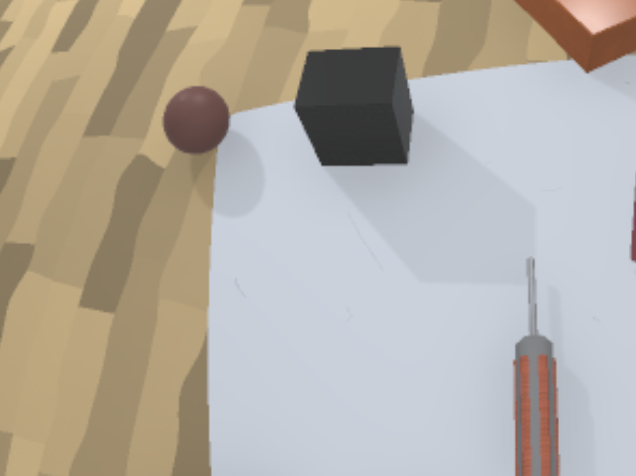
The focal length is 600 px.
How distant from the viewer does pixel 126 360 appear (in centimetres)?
31.5

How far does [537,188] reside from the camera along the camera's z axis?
0.954ft

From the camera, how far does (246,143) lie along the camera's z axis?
13.96 inches

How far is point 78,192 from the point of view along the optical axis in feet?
1.25

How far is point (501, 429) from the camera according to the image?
0.24 meters

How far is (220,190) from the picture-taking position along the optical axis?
344 mm

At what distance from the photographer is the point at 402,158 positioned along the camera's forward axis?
31.2 centimetres

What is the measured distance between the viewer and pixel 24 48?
1.587ft
